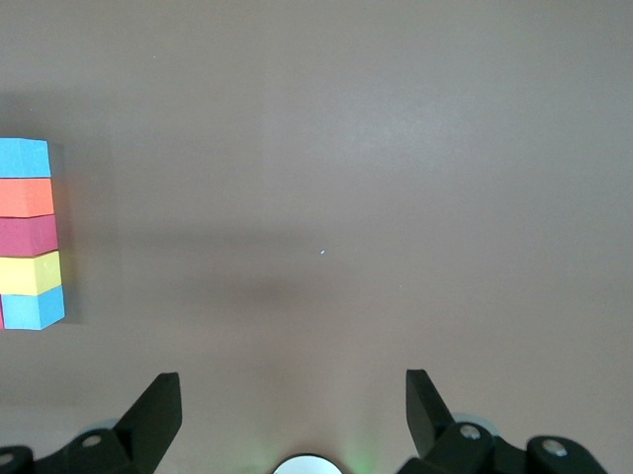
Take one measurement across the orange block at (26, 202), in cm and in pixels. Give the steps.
Actual size ≈ 5.8 cm
Opposite edges: (26, 179), (26, 216)
Apparent size = 216 − 179 = 37 px
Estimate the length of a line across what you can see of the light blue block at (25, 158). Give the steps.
Actual size ≈ 5.9 cm
Opposite edges: (25, 139), (25, 178)
Apparent size = 178 − 139 = 39 px
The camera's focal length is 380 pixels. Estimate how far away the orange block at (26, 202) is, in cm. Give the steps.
Depth = focal length × actual size / apparent size = 380 × 5.8 / 37 = 59.6 cm
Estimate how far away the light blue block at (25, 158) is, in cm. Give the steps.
Depth = focal length × actual size / apparent size = 380 × 5.9 / 39 = 57.5 cm
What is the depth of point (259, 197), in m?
0.638
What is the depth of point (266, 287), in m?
0.665
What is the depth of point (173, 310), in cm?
67.7
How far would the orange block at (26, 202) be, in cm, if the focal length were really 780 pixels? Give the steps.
Depth = focal length × actual size / apparent size = 780 × 5.8 / 37 = 122.3 cm
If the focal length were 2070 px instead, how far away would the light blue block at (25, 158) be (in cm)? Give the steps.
Depth = focal length × actual size / apparent size = 2070 × 5.9 / 39 = 313.2 cm
